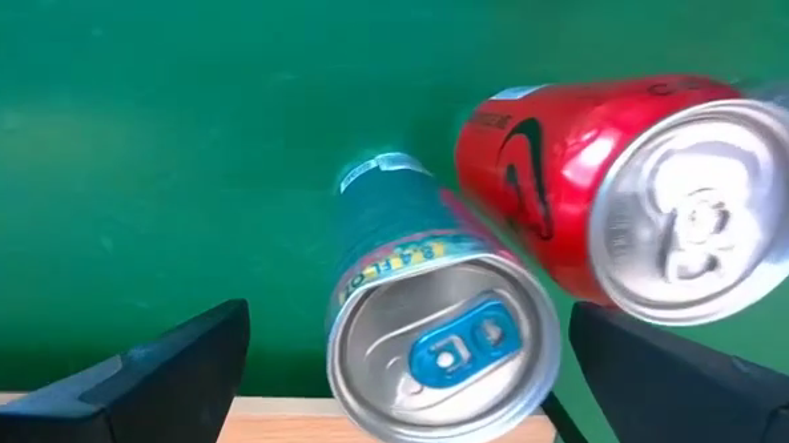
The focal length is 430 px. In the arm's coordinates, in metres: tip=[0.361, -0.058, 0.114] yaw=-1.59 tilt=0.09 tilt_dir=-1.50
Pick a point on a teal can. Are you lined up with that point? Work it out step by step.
Teal can: pixel (442, 353)
Where the gripper would land: (412, 318)
Error right in the picture: about 0.005 m
Error up in the picture: about -0.004 m
Picture right, in the arm's axes = (cos(yaw), sin(yaw)) = (cos(-1.59), sin(-1.59)) = (-0.019, -1.000)
Picture up, in the arm's axes = (-sin(yaw), cos(yaw)) = (1.000, -0.019)
Move = error right * picture right + error up * picture up = 0.005 * (-0.019, -1.000) + (-0.004) * (1.000, -0.019) = (-0.004, -0.005) m
Goal = tip + move = (0.361, -0.058) + (-0.004, -0.005) = (0.357, -0.063) m
Distance to move = sqrt((-0.004)^2 + (-0.005)^2) = 0.006 m
Lined up (within 0.02 m)? 0.006 < 0.02, so yes
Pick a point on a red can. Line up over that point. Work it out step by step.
Red can: pixel (608, 200)
Where the gripper would land: (412, 318)
Error right in the picture: about 0.045 m
Error up in the picture: about 0.030 m
Picture right, in the arm's axes = (cos(yaw), sin(yaw)) = (cos(-1.59), sin(-1.59)) = (-0.019, -1.000)
Picture up, in the arm's axes = (-sin(yaw), cos(yaw)) = (1.000, -0.019)
Move = error right * picture right + error up * picture up = 0.045 * (-0.019, -1.000) + 0.030 * (1.000, -0.019) = (0.029, -0.046) m
Goal = tip + move = (0.361, -0.058) + (0.029, -0.046) = (0.390, -0.104) m
Distance to move = sqrt(0.029^2 + (-0.046)^2) = 0.054 m
Lined up already (within 0.02 m)? 0.054 >= 0.02, so no
